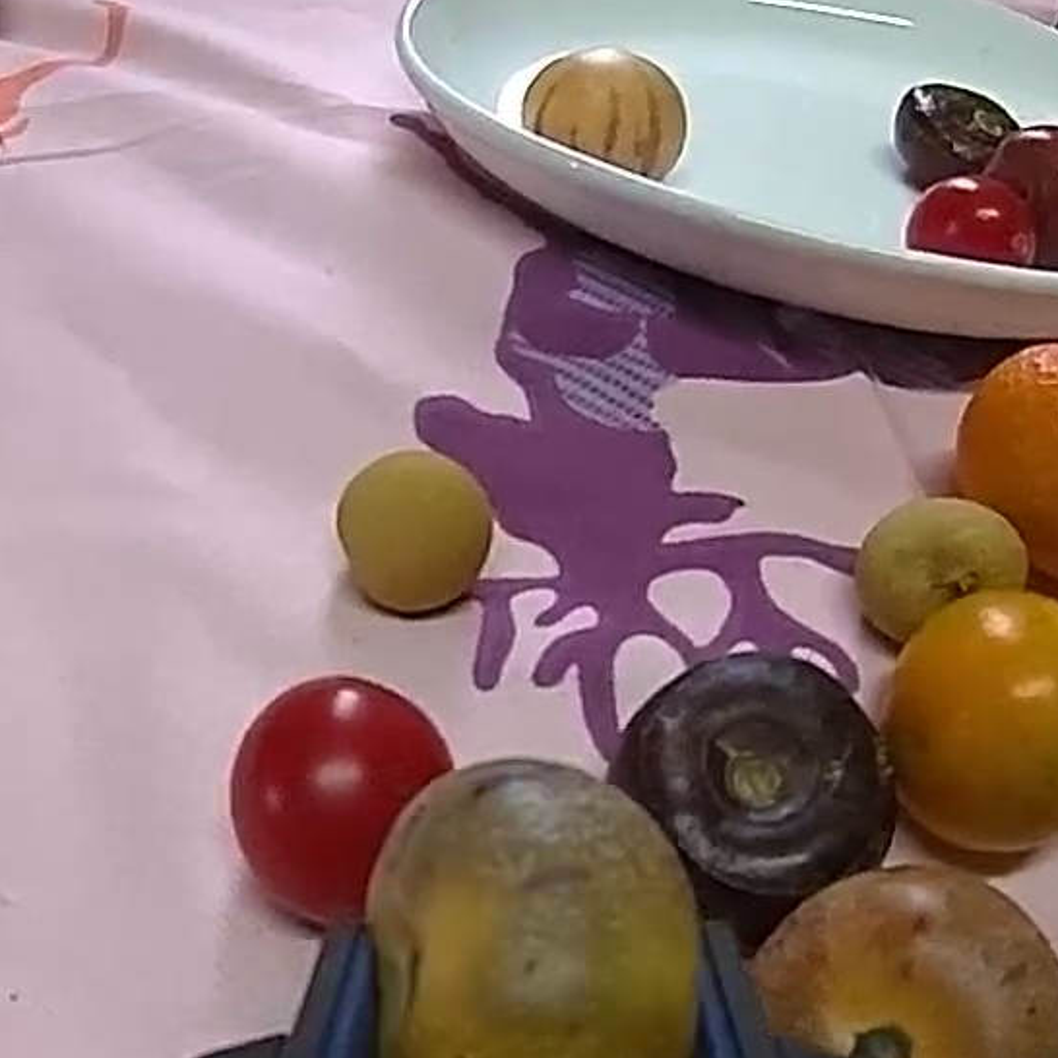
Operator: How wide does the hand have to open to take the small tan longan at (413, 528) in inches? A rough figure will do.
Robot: 1 inch, roughly.
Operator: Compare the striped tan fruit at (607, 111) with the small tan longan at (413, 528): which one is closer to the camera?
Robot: Closer: the small tan longan
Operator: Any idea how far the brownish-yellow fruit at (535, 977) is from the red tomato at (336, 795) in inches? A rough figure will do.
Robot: ~2 inches
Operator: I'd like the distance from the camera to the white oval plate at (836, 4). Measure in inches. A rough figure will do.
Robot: Depth: 15 inches.
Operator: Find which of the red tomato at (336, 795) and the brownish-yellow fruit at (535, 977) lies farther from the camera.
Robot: The red tomato.
